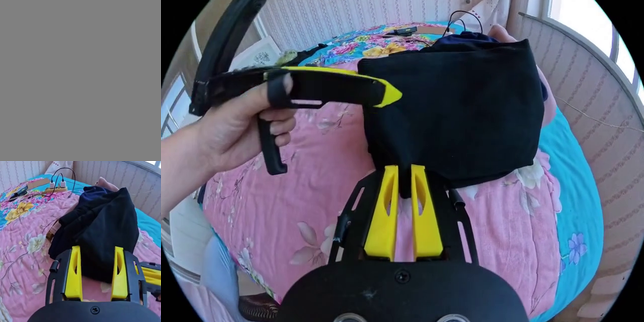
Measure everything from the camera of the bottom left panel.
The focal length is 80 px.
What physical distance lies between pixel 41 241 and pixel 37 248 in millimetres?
36

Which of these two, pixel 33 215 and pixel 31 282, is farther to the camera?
pixel 33 215

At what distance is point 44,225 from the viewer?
0.391 meters

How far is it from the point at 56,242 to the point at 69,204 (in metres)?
0.317

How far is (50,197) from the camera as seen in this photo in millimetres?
573

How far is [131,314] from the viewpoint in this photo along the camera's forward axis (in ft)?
0.110

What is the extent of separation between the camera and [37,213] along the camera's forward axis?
0.454m

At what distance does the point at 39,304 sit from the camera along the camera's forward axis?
0.203m

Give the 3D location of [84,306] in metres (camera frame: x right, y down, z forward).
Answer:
(0.000, 0.044, 0.046)

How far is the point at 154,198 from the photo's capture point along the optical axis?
2.084ft

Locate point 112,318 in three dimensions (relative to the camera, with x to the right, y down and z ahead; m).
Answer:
(0.017, 0.049, 0.035)

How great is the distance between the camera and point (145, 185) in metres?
0.635

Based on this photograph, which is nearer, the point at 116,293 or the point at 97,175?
the point at 116,293

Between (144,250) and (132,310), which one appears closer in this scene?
(132,310)

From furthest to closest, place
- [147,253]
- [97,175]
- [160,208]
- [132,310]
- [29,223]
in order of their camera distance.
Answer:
[97,175] > [160,208] > [29,223] > [147,253] > [132,310]

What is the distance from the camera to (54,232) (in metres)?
0.289

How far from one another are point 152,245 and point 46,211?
613 millimetres

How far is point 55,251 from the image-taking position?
0.273 meters

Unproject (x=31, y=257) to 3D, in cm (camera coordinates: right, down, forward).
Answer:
(-19.6, 5.8, 29.7)

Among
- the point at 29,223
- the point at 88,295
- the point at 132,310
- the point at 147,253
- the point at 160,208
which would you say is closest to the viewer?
the point at 132,310

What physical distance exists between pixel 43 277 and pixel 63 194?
1.900 feet

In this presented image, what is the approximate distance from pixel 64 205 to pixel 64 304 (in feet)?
1.694

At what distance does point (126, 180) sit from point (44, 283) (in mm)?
1265
